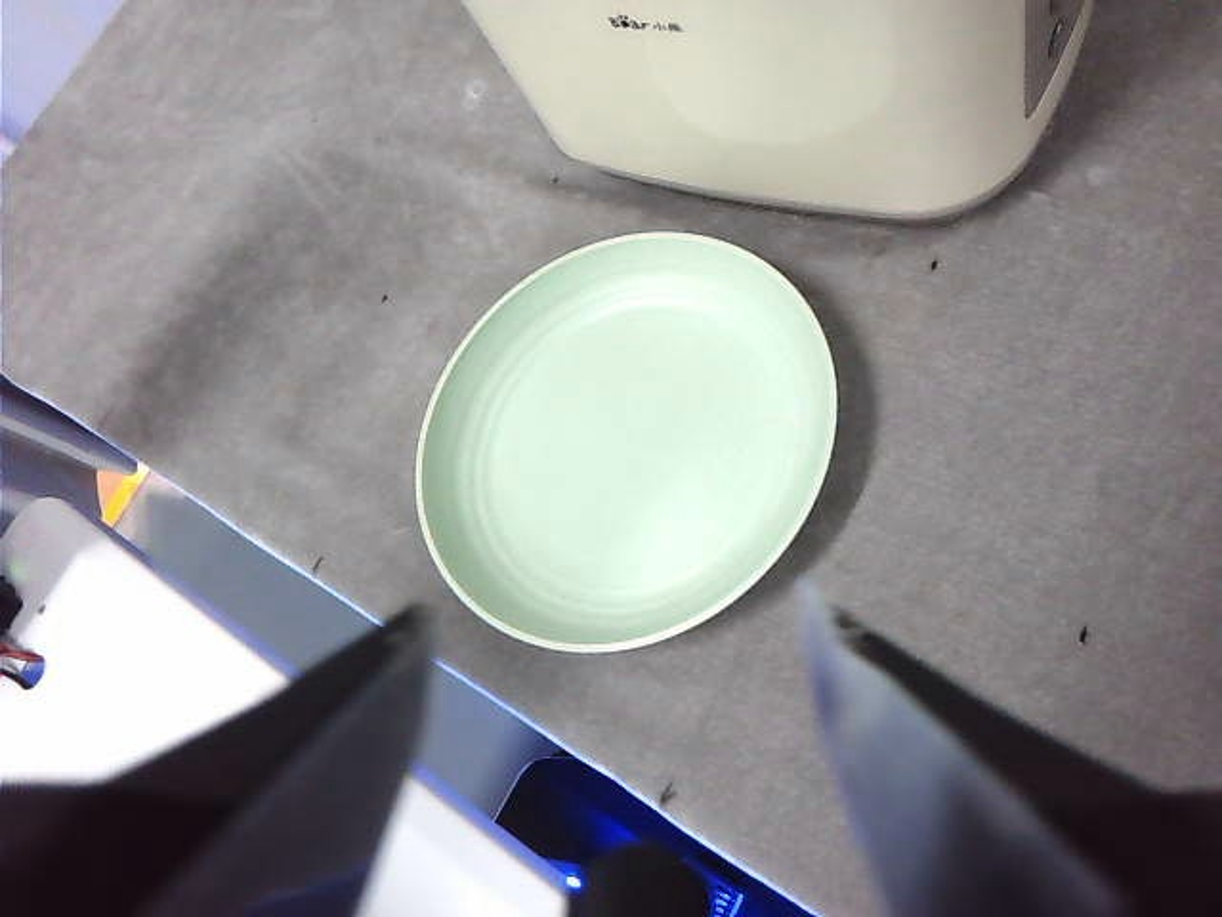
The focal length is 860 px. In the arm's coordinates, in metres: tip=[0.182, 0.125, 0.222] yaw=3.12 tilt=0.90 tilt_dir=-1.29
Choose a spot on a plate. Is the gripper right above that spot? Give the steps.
Plate: pixel (629, 436)
Going straight down, the gripper lands at: (826, 781)
Error right in the image ~ -0.072 m
Error up in the image ~ 0.148 m
Image right, in the arm's axes = (cos(yaw), sin(yaw)) = (cos(3.12), sin(3.12)) = (-1.000, 0.022)
Image up, in the arm's axes = (-sin(yaw), cos(yaw)) = (-0.022, -1.000)
Move = error right * image right + error up * image up = -0.072 * (-1.000, 0.022) + 0.148 * (-0.022, -1.000) = (0.069, -0.150) m
New position = tip + move = (0.182, 0.125) + (0.069, -0.150) = (0.251, -0.025) m
Length of the move = sqrt(0.069**2 + (-0.150)**2) = 0.165 m
Lined up (within 0.02 m)? 0.165 >= 0.02, so no
